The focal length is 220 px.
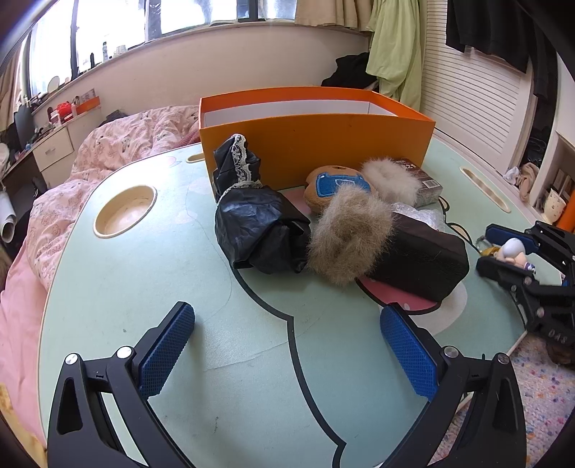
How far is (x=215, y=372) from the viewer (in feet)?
0.300

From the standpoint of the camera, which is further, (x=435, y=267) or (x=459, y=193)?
(x=459, y=193)

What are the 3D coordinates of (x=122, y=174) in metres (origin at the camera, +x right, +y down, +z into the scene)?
(-0.223, -0.091, 0.230)

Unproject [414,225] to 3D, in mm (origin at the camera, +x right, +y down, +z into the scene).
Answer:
(69, -9, 105)

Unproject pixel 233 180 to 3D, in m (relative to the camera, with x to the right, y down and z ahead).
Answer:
(-0.031, -0.036, 0.124)

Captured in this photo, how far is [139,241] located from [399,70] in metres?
1.164

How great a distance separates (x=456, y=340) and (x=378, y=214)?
0.095 m

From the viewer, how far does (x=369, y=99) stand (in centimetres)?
26.0

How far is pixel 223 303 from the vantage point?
0.389 ft

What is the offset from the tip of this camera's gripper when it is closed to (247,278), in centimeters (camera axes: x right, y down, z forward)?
(-2.3, -1.3, 0.0)

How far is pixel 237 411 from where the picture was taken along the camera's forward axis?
78mm

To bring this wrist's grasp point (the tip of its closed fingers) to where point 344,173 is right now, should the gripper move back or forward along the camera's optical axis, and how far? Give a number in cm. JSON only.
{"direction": "forward", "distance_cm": 2.1}

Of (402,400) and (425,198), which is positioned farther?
(425,198)

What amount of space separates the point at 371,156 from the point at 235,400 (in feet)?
0.703

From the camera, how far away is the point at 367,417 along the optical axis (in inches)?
2.92

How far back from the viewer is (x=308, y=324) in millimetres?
111

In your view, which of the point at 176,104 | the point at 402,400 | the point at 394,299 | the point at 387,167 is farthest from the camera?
the point at 176,104

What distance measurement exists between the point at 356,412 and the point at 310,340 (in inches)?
1.78

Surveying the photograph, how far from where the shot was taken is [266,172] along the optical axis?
6.69 inches

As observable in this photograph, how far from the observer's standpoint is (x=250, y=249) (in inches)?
4.29

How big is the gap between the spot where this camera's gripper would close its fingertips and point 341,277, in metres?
0.037

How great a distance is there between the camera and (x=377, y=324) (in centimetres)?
10.9

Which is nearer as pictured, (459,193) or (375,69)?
(459,193)

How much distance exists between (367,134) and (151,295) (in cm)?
20.6

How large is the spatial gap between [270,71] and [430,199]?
138.2cm

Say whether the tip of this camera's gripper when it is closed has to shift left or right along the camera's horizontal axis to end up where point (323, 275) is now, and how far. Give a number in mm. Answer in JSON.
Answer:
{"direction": "right", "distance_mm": 23}

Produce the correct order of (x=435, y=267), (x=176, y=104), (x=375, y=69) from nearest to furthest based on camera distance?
(x=435, y=267)
(x=375, y=69)
(x=176, y=104)
